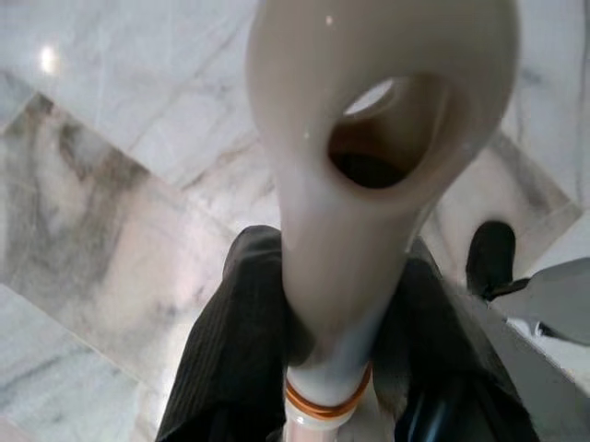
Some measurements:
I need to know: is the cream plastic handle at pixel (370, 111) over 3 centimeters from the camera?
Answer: Yes
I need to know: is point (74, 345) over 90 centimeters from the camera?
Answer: No
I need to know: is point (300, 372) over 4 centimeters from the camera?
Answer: Yes
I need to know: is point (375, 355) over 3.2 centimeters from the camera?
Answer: Yes
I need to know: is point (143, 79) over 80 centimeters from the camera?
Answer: No
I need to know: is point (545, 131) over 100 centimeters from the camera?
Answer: No
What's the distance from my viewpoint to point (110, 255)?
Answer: 64.3 centimeters
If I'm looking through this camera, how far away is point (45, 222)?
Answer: 64.6 centimeters
